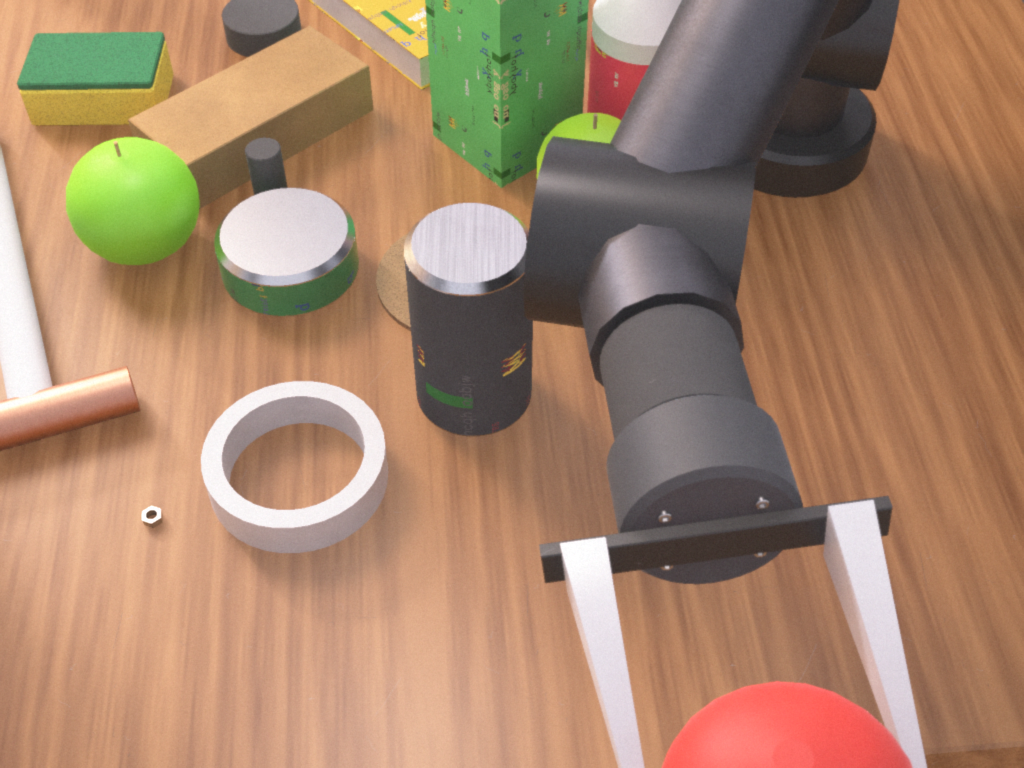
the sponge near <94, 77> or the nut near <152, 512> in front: nut
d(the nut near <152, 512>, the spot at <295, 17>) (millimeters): 426
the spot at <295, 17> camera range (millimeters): 942
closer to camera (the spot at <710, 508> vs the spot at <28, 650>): spot at <710, 508>
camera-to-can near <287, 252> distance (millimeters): 765
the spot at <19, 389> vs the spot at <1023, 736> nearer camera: spot at <1023, 736>
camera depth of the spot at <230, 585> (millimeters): 659
